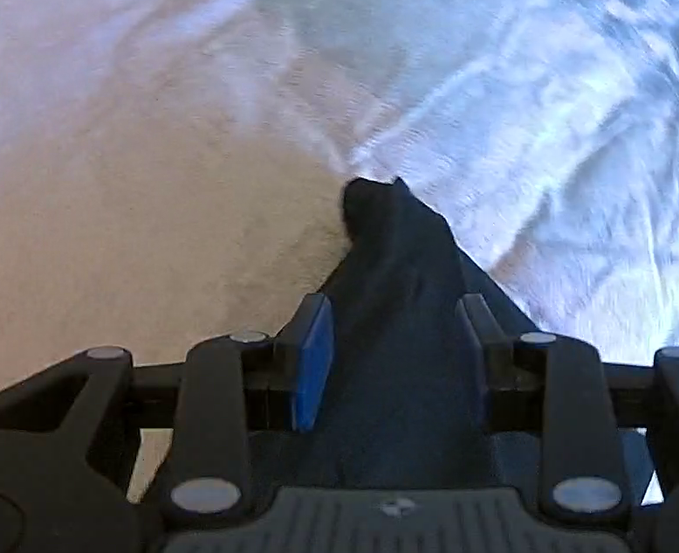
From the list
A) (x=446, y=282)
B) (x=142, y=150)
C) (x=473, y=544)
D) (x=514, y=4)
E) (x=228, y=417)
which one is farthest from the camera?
(x=514, y=4)

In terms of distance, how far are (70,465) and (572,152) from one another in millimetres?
444

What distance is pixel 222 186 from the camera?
16.08 inches

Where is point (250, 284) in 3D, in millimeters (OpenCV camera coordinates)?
(-53, 5, 392)

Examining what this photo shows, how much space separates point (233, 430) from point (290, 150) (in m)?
0.359

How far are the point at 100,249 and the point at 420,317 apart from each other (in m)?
0.198

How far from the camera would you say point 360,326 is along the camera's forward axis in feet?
1.040

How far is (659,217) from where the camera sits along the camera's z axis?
17.40 inches

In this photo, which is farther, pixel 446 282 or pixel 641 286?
pixel 641 286

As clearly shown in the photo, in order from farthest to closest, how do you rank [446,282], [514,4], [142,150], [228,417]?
1. [514,4]
2. [142,150]
3. [446,282]
4. [228,417]

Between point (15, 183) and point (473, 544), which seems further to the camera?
point (15, 183)

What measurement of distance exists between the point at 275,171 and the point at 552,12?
0.272 metres

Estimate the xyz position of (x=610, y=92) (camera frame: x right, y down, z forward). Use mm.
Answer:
(216, -143, 473)

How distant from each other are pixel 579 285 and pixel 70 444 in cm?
39.6

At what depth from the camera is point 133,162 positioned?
0.403 meters

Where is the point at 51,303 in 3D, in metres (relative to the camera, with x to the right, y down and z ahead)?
(-0.174, 0.022, 0.367)

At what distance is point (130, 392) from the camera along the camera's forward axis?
0.304 feet

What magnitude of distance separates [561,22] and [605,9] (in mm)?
58

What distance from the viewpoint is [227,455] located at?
0.074 metres

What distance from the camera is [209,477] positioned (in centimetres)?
7.0

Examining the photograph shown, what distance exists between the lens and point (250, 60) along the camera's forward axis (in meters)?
0.439

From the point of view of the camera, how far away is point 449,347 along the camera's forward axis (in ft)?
1.064

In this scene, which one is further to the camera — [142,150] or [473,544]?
[142,150]
